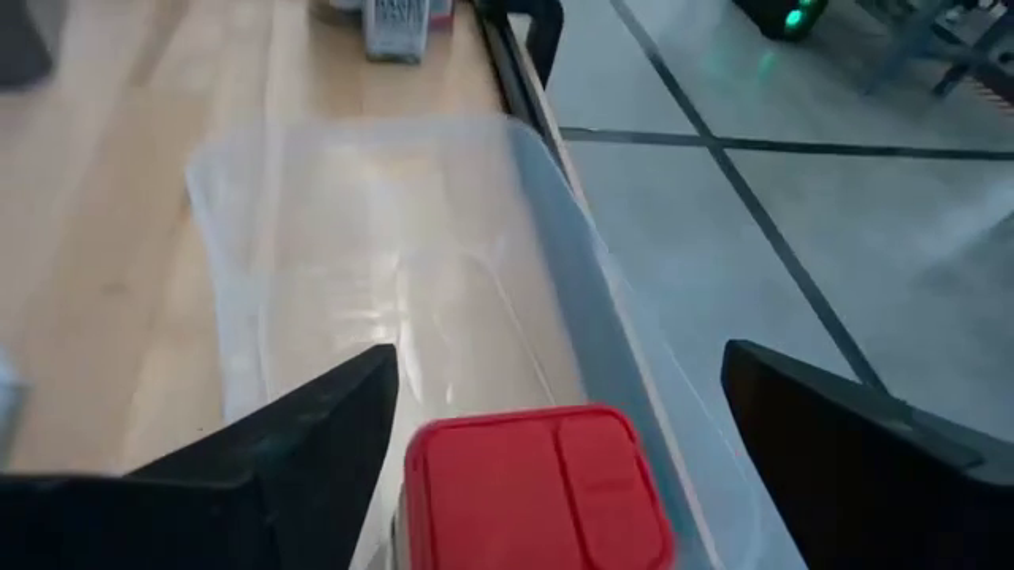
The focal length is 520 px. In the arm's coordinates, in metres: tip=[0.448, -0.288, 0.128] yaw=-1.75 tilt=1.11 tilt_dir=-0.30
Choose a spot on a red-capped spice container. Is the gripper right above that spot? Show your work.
Red-capped spice container: at (533, 496)
Spot straight below the gripper: (514, 451)
Offset right in the image ≈ 0.005 m
Offset up in the image ≈ -0.011 m
Image right, in the arm's axes = (cos(yaw), sin(yaw)) = (cos(-1.75), sin(-1.75)) = (-0.178, -0.984)
Image up, in the arm's axes = (-sin(yaw), cos(yaw)) = (0.984, -0.178)
Move = offset right × image right + offset up × image up = 0.005 × (-0.178, -0.984) + (-0.011) × (0.984, -0.178) = (-0.012, -0.003) m
New position = tip + move = (0.448, -0.288) + (-0.012, -0.003) = (0.436, -0.291) m
Length of the move = √((-0.012)² + (-0.003)²) = 0.012 m
Lined up (within 0.02 m)? 0.012 < 0.02, so yes
